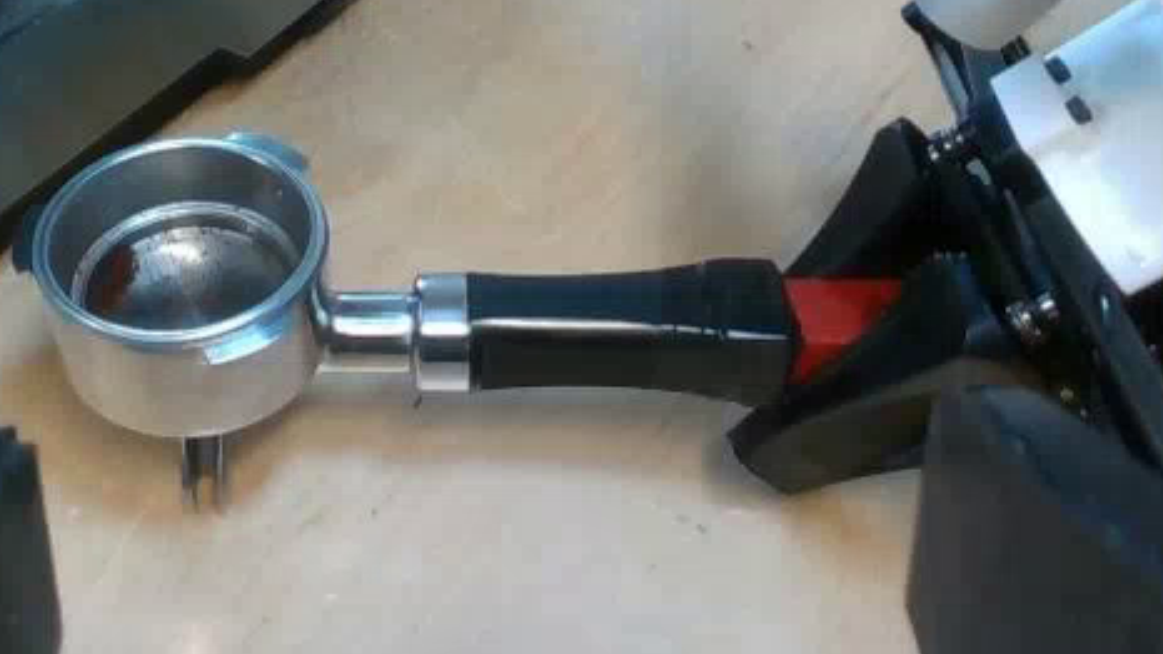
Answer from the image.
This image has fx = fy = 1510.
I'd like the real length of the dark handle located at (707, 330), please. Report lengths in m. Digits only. 0.068
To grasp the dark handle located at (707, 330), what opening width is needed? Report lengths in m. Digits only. 0.024
